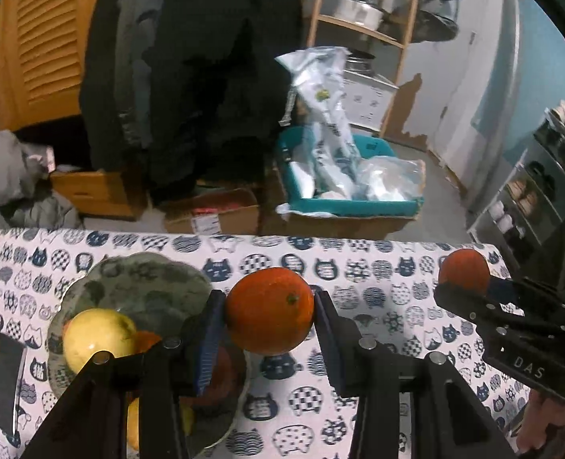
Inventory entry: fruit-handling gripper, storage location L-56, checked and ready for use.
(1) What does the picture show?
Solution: A robot gripper is holding an orange fruit over a patterned table in a cluttered room.
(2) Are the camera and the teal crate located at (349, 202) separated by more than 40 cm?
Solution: yes
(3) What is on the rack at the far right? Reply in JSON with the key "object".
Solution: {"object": "shoes"}
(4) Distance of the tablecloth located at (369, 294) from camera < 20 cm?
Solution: no
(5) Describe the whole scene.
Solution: A black gripper holds a round orange fruit above a table covered with a white cloth printed with small dark animal shapes. A plate of fruit sits on the left side of the table, and another robot arm reaches in from the right. Behind the table are dark hanging clothes, a teal crate with plastic bags, cardboard boxes and a rack of shoes.
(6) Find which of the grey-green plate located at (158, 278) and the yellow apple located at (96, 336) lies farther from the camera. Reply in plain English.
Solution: the grey-green plate
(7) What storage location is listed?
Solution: The listed storage location is L-56.
